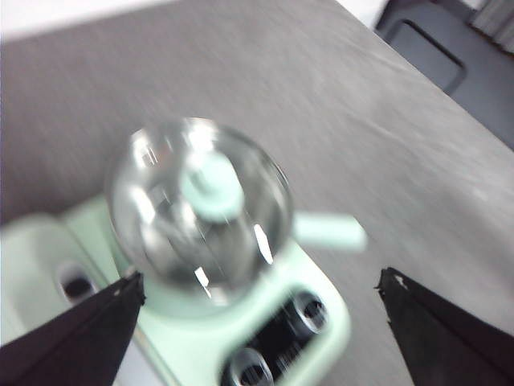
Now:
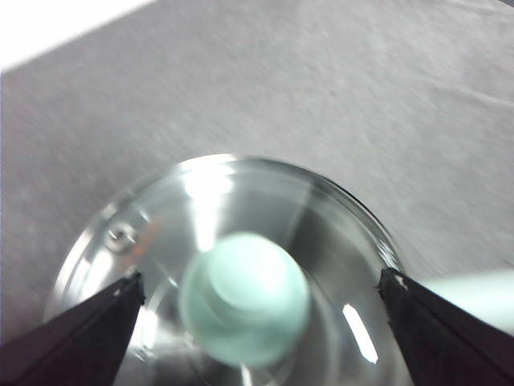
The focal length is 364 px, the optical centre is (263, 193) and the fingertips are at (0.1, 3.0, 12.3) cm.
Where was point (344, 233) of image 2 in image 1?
[270, 190]
